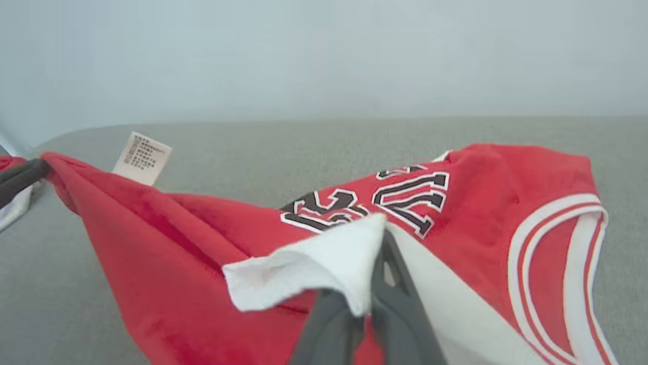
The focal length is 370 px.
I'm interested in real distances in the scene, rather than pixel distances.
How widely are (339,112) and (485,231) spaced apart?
1.322 feet

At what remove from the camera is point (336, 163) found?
1.240 feet

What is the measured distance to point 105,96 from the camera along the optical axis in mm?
772

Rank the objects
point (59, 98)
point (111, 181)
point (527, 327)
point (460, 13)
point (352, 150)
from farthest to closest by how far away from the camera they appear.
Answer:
point (59, 98), point (460, 13), point (352, 150), point (111, 181), point (527, 327)

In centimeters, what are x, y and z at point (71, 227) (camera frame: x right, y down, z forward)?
(-24.5, 4.5, 39.0)

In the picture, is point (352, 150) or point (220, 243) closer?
point (220, 243)

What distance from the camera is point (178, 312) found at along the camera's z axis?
220mm

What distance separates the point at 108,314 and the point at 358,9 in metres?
0.44

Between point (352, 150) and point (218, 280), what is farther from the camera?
point (352, 150)

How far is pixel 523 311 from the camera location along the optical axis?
0.21 meters

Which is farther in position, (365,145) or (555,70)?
(555,70)

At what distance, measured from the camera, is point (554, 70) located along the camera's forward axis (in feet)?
1.50

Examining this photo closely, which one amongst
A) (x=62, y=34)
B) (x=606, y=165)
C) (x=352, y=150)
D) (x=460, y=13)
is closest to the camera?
(x=606, y=165)

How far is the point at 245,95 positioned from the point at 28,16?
1.313 ft

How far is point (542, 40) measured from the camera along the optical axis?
0.44 meters

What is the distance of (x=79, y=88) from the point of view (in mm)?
782

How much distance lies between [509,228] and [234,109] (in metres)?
0.55

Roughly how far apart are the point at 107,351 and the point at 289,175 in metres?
0.20

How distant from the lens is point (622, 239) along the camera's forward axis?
234 millimetres

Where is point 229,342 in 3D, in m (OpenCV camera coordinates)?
(-0.053, 0.090, 0.210)

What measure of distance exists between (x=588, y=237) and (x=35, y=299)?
0.44 meters

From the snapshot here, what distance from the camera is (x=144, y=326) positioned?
0.22m

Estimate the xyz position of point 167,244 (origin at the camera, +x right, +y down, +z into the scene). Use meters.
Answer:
(-0.089, 0.036, 0.225)
